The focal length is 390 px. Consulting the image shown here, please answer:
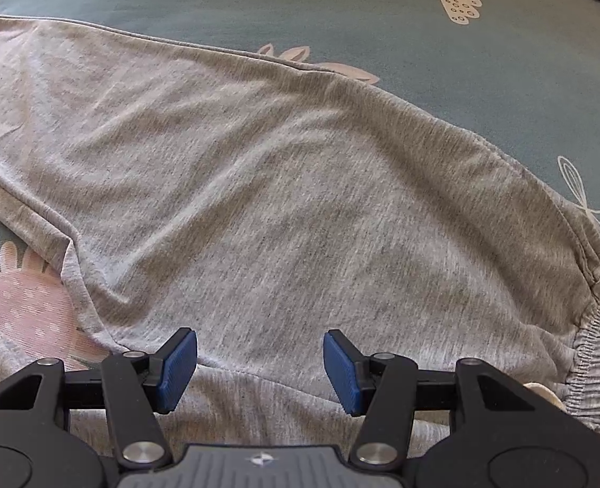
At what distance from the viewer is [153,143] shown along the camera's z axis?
0.28 meters

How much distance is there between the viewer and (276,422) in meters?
0.19

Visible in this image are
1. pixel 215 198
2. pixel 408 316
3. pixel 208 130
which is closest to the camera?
pixel 408 316

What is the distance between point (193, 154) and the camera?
0.902ft

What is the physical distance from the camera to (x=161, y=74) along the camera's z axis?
31.4cm

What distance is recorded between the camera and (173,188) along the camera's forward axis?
10.36 inches

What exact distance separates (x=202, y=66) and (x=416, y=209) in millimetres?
220

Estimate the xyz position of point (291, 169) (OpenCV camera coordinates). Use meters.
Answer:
(-0.006, -0.051, 0.269)

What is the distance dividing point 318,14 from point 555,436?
0.42 m

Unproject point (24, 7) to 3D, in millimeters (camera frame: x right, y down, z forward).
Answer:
(-378, -340, 383)

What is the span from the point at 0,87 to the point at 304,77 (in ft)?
1.04

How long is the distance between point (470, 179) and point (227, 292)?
0.17m

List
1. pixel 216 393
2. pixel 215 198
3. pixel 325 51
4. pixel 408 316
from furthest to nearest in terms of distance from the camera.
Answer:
pixel 325 51 → pixel 215 198 → pixel 408 316 → pixel 216 393

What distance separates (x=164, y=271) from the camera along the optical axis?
236mm

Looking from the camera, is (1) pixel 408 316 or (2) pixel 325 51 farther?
(2) pixel 325 51

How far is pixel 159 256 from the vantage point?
0.767ft

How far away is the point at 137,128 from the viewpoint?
28.4 centimetres

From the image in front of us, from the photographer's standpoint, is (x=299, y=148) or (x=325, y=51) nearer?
(x=299, y=148)

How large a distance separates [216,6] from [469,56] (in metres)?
0.28

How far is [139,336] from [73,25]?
1.191ft

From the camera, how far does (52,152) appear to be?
0.888ft

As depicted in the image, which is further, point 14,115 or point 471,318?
point 14,115

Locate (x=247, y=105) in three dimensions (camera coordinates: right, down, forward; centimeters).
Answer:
(-4.0, -10.9, 29.6)
